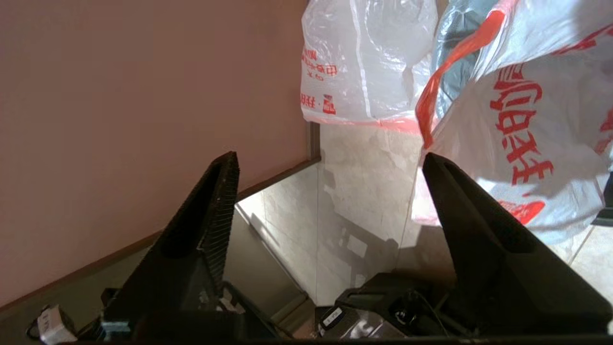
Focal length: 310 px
Do you think point [20, 243] or point [81, 270] is closer to the camera? Reply in plain English.
Answer:
Between point [20, 243] and point [81, 270], the one more in the foreground is point [20, 243].
Do you think point [56, 90] or point [280, 192] is closer to the camera? Reply in plain English.
Answer:
Between point [56, 90] and point [280, 192], the one more in the foreground is point [56, 90].
Do you think point [94, 192] or point [392, 199] is closer to the camera? Reply in plain English.
Answer:
Between point [94, 192] and point [392, 199], the one more in the foreground is point [94, 192].
Calculate the distance from point [56, 90] to point [24, 232]. Reply in plain English.
Answer:
The vector from point [56, 90] to point [24, 232] has a length of 235 mm.
How far does the camera sit from point [24, 232]? Reply in plain English.
Answer:
In camera coordinates, point [24, 232] has a depth of 488 mm.
what's the real distance point [280, 192] to point [392, 199]
Reply in plain English.
Answer:
From point [280, 192] to point [392, 199] it is 507 mm.
